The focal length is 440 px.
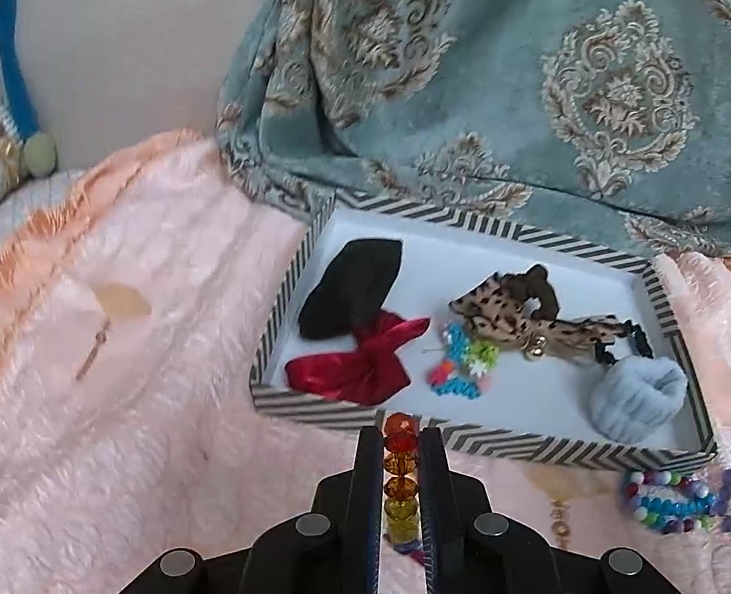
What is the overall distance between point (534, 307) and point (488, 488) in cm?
17.5

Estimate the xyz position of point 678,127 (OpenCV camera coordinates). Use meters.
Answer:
(0.386, -0.227, 0.417)

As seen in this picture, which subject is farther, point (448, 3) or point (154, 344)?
point (448, 3)

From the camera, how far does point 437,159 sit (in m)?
0.480

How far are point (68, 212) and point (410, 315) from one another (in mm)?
420

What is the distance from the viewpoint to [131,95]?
0.525 m

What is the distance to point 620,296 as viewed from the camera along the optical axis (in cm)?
38.7

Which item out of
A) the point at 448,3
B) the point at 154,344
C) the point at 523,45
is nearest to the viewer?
the point at 154,344

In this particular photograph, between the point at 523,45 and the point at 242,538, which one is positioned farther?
the point at 523,45

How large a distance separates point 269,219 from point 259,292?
4.49 inches

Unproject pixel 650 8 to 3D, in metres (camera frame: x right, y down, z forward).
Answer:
(0.336, -0.370, 0.365)

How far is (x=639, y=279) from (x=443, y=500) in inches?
16.32

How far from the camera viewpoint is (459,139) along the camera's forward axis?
0.474 meters

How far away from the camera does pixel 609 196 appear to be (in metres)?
0.465

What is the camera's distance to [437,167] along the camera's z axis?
18.88 inches

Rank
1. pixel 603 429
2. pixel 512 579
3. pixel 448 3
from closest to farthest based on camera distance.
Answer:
1. pixel 512 579
2. pixel 603 429
3. pixel 448 3

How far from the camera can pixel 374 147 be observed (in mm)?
488

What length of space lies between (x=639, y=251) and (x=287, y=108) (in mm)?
426

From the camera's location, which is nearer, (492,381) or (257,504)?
(257,504)

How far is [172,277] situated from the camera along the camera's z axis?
1.200 ft

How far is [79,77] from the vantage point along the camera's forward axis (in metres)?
0.500

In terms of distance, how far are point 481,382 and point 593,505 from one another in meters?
0.118

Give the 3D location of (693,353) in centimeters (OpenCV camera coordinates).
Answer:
(29.4, 4.4, 31.0)
